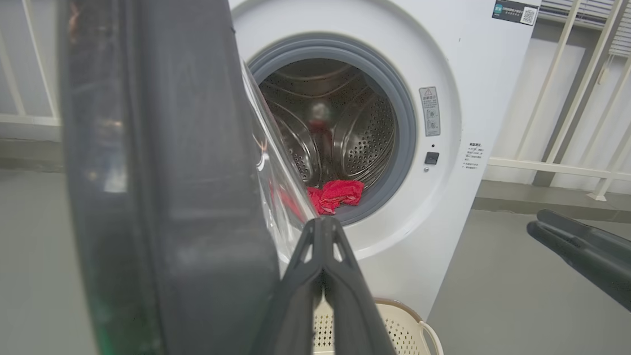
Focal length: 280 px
**How far away does the surface at [549, 262] sit from the point where this was shot?**
I'd estimate 98.0cm.

**Camera-wise, the white front-loading washer at [389, 18] or the surface at [307, 143], which is closer?**
The white front-loading washer at [389, 18] is closer to the camera.

**Find the real distance, not the image one, between the white railing at [581, 171] and the white front-loading washer at [389, 18].**
It comes to 165.4cm.

**The surface at [372, 103] or the white railing at [581, 171]: which one is nearer the camera?**
the surface at [372, 103]

